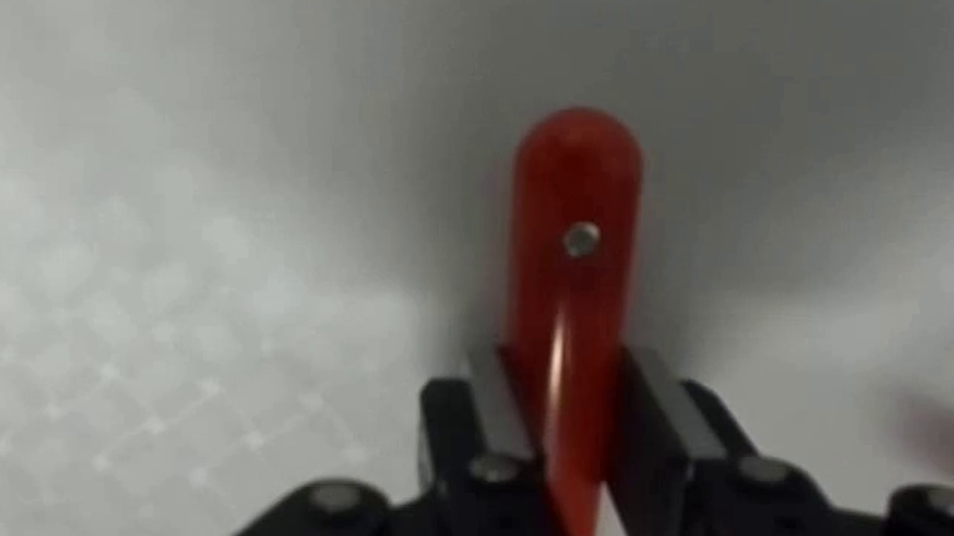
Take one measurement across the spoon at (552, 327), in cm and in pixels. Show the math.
True size ≈ 1.6 cm
Endpoints: (507, 325), (620, 332)
Size in pixels = √((620 − 507)² + (332 − 325)²) = 113 px
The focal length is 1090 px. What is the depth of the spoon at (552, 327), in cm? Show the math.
Distance = focal length × true size ÷ size in pixels = 1090 × 1.6 ÷ 113 = 15.4 cm
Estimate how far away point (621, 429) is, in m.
0.161
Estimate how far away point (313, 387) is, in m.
0.176
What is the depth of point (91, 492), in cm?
18.1
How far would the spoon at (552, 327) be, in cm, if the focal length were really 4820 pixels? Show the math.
Distance = focal length × true size ÷ size in pixels = 4820 × 1.6 ÷ 113 = 68.2 cm
